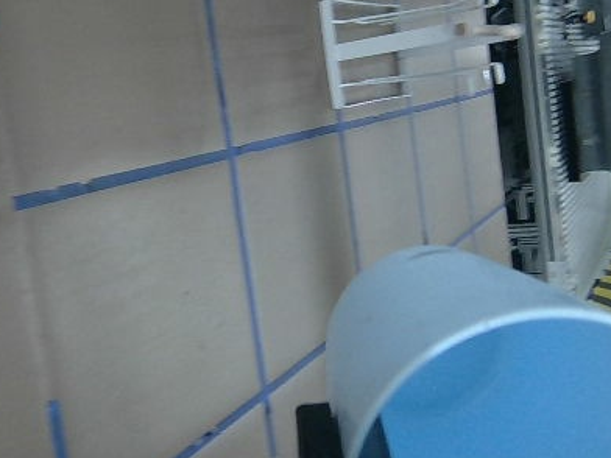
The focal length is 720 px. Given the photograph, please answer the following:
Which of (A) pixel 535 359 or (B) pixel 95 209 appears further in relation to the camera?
(B) pixel 95 209

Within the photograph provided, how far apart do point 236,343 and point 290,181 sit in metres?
0.19

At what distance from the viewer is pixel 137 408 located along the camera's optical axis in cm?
56.7

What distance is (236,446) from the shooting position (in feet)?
2.22

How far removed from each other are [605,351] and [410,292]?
0.04 metres

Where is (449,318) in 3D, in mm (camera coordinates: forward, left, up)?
(136, -27, -16)

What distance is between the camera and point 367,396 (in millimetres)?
136

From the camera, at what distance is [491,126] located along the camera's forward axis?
1.49 metres

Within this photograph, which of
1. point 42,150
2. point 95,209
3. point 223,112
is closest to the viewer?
point 42,150

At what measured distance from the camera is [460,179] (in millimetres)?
1300

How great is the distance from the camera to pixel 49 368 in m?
0.49

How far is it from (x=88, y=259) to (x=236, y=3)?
0.32 meters

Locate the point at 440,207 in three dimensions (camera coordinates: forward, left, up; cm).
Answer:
(119.4, -22.1, 3.5)

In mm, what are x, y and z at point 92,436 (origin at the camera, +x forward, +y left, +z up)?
(526, 154, -150)

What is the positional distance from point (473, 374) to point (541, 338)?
0.03m

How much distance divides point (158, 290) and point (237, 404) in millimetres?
156

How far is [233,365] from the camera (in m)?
0.68

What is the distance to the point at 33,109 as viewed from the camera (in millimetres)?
487

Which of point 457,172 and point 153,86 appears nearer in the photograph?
point 153,86

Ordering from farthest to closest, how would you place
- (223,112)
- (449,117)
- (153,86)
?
(449,117) > (223,112) > (153,86)

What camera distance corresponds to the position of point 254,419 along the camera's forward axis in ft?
2.31

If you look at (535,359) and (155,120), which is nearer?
(535,359)

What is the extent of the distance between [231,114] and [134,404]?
11.17 inches
